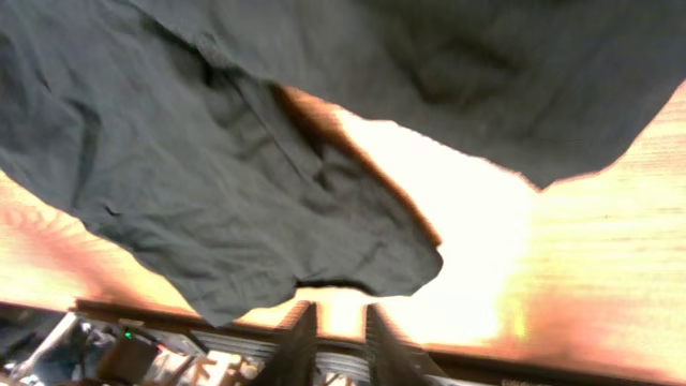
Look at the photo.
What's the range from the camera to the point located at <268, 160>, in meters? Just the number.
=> 0.221
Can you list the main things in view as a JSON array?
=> ["cloth", "wooden surface", "gripper fingers"]
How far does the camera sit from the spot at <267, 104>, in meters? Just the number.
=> 0.197
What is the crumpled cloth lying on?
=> A wooden surface
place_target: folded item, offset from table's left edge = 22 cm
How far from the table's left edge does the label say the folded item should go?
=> The label says it should go 22 cm from the table's left edge.
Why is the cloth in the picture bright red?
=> The cloth isn't bright red; it's a dark grey or black.
